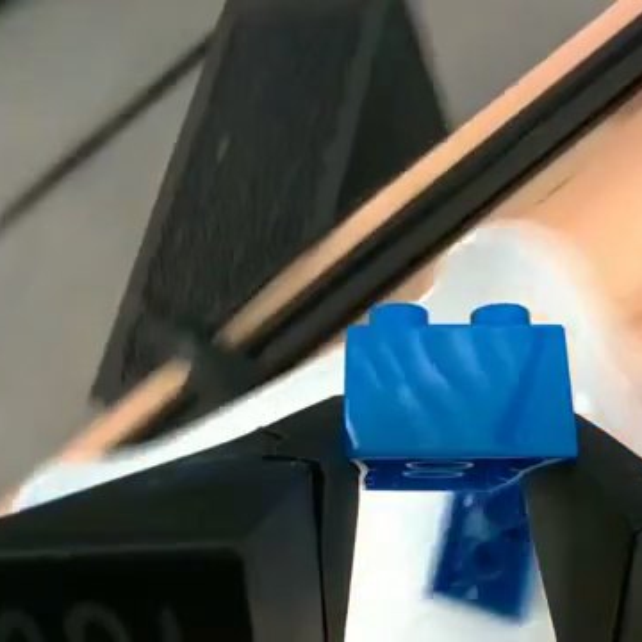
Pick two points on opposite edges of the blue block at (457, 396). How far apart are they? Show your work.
Real size ~ 2.8 cm
Edges: (346, 396), (569, 396)
Size in pixels = 569 - 346 = 223 px
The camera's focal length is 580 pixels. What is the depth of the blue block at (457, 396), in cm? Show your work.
Depth = focal length * real size / size in pixels = 580 * 2.8 / 223 = 7.3 cm
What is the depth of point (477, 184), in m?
0.26
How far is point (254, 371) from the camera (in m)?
0.26
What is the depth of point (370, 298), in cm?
26.3
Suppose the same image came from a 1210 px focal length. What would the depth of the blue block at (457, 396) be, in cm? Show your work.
Depth = focal length * real size / size in pixels = 1210 * 2.8 / 223 = 15.2 cm
